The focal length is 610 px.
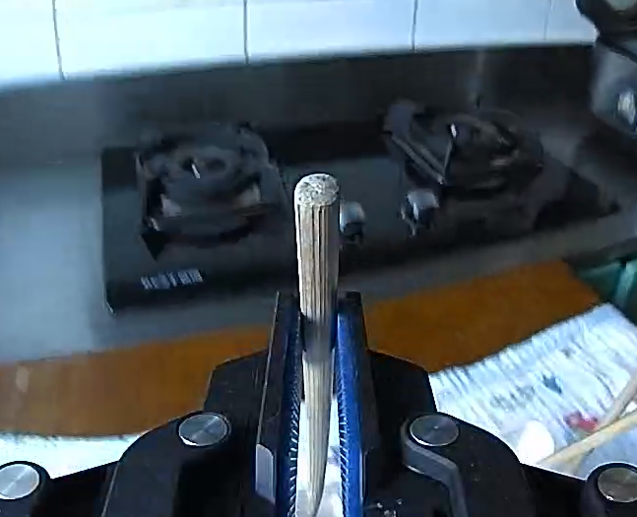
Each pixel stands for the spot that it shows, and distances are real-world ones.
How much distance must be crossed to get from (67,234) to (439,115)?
2.058ft

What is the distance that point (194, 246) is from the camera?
0.764 metres

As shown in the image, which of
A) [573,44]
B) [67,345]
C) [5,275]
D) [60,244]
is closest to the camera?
[67,345]

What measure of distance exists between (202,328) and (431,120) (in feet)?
1.800

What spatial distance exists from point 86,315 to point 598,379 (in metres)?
0.546

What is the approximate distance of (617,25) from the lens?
3.342 feet

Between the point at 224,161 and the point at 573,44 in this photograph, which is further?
the point at 573,44

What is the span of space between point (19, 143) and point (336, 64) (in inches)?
22.98

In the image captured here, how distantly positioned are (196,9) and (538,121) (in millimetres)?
685

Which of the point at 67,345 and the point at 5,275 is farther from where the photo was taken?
the point at 5,275

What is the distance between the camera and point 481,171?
0.917 m

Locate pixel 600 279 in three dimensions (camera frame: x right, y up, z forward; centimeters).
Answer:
(40.7, -4.1, 81.8)

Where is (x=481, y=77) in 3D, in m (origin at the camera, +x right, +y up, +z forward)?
(0.334, 0.360, 1.160)

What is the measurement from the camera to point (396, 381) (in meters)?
0.095

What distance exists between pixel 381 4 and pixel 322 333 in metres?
1.044

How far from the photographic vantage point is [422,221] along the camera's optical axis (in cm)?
82.1

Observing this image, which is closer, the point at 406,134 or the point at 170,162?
the point at 170,162

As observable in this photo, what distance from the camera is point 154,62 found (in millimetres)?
975

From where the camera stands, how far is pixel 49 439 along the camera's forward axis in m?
0.489

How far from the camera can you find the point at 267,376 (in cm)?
9.4

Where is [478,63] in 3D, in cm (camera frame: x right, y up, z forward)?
(32.4, 38.4, 114.2)

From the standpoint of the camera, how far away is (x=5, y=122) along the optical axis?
916 millimetres

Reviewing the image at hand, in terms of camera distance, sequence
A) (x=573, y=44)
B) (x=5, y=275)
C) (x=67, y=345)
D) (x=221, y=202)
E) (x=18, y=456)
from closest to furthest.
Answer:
1. (x=18, y=456)
2. (x=67, y=345)
3. (x=5, y=275)
4. (x=221, y=202)
5. (x=573, y=44)
